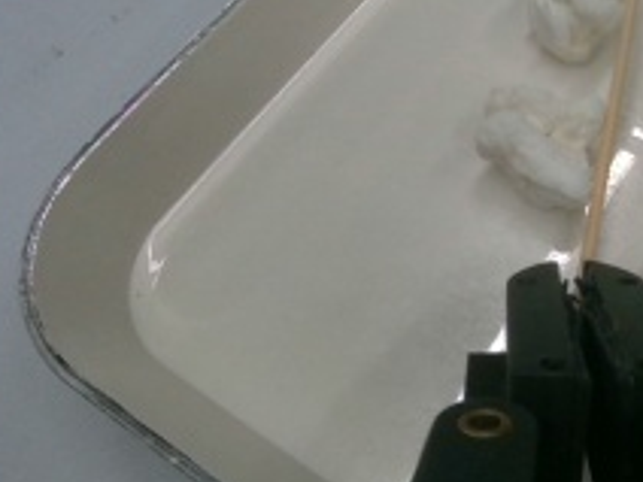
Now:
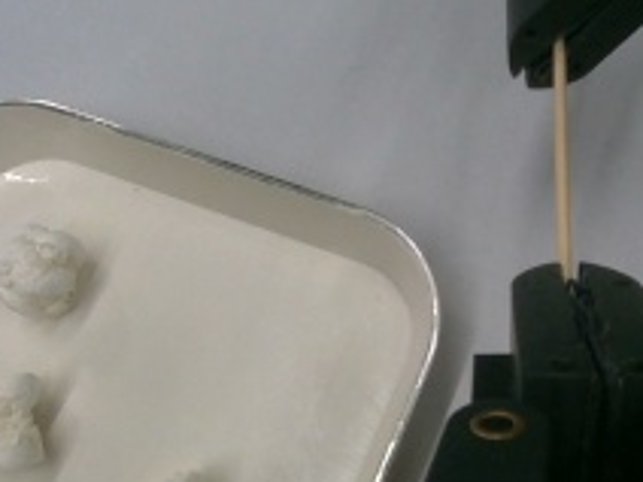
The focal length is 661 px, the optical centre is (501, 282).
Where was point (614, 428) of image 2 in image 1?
on the gripper
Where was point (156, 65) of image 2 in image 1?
out of view
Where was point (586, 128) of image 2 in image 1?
out of view
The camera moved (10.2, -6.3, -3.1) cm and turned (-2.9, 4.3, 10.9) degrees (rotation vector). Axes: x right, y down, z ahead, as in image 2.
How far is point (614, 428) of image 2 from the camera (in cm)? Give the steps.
Match in image 1: it moves with the camera, so can't triangulate
Depth by eye ≈ 7.8 cm
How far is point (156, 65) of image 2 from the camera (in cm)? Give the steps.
Match in image 1: out of view, so can't triangulate
Depth by eye ≈ 19.9 cm
